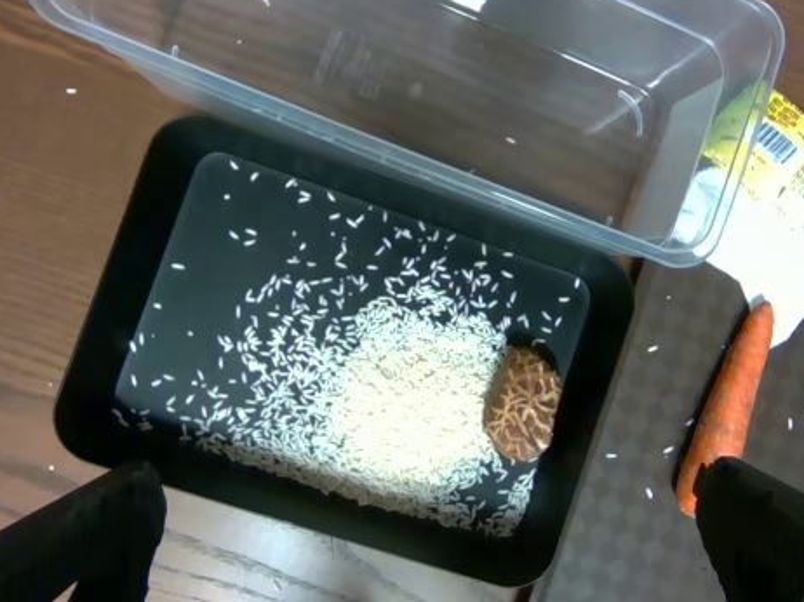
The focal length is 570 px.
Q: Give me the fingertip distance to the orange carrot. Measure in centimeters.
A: Approx. 29.8 centimetres.
